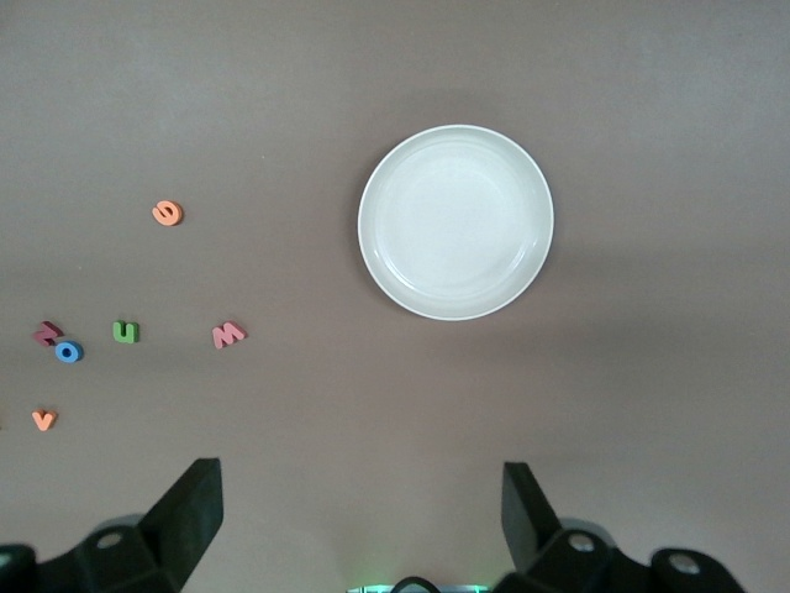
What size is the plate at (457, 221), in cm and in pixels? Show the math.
Actual size ≈ 19.8 cm
Edge pixels: (455, 125), (455, 319)
Size in pixels = 319 - 125 = 194 px
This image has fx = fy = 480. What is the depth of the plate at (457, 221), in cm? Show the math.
Depth = focal length × actual size / size in pixels = 480 × 19.8 / 194 = 49.0 cm
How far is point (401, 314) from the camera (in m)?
0.54
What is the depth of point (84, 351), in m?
0.55
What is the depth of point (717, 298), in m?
0.53
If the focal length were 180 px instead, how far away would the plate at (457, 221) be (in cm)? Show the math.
Depth = focal length × actual size / size in pixels = 180 × 19.8 / 194 = 18.4 cm
